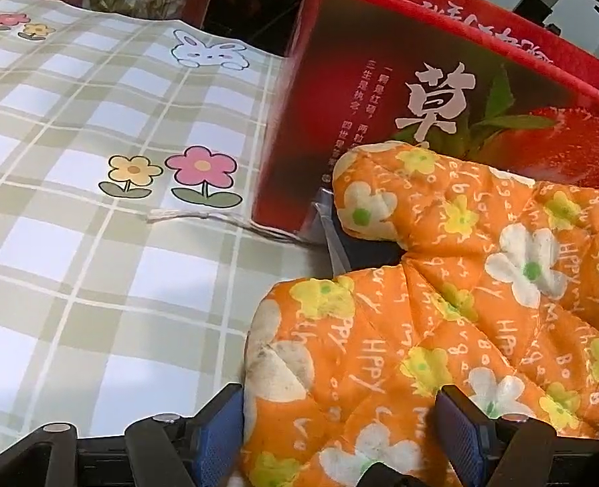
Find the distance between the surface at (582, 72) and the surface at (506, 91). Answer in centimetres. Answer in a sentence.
The segment joining the surface at (582, 72) and the surface at (506, 91) has a length of 28.2cm.

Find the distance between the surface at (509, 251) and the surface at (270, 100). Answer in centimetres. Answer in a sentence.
The segment joining the surface at (509, 251) and the surface at (270, 100) has a length of 24.4cm.

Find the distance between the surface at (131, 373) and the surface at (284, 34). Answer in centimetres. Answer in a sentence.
The segment joining the surface at (131, 373) and the surface at (284, 34) has a length of 99.9cm.

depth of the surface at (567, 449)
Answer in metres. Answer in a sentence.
The surface at (567, 449) is at a depth of 0.088m.

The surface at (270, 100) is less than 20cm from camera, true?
no

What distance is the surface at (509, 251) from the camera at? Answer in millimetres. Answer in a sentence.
Seen from the camera, the surface at (509, 251) lies at a depth of 189mm.

